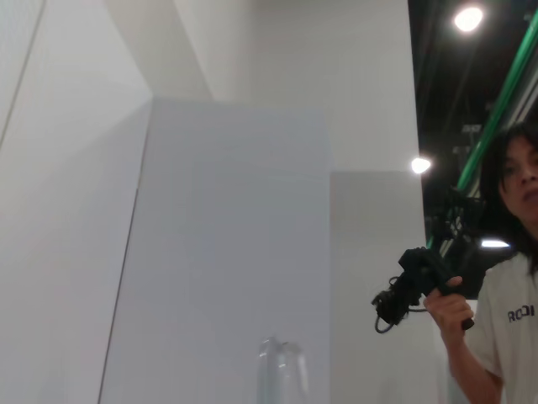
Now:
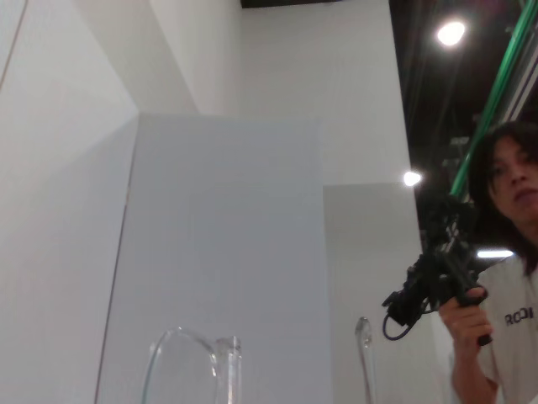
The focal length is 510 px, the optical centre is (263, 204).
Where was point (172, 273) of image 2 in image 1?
[180, 257]
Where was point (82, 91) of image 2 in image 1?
[99, 77]
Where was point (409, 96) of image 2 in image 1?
[423, 81]
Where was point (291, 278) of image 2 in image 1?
[294, 266]
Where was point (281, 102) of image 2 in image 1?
[293, 85]
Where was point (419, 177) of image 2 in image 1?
[428, 163]
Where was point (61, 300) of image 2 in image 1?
[75, 279]
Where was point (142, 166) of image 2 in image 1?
[154, 150]
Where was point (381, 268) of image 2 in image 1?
[384, 255]
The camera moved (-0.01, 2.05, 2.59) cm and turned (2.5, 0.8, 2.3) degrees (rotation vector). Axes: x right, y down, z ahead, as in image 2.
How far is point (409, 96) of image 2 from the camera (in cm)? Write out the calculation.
Same point in image 1: (423, 81)
Lens distortion: small
Corrected for the turn = (423, 81) rotated by (-2.5, -0.8, -2.3) degrees = (409, 99)
Parallax in y = 99 - 96 = 3 px, too small to triangulate
Depth ≈ 443.9 cm
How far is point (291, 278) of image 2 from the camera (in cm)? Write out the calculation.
Same point in image 1: (294, 266)
Lens distortion: small
Corrected for the turn = (294, 266) rotated by (-2.5, -0.8, -2.3) degrees = (290, 287)
Parallax in y = 287 - 278 = 9 px, too small to triangulate
Depth ≈ 90.3 cm
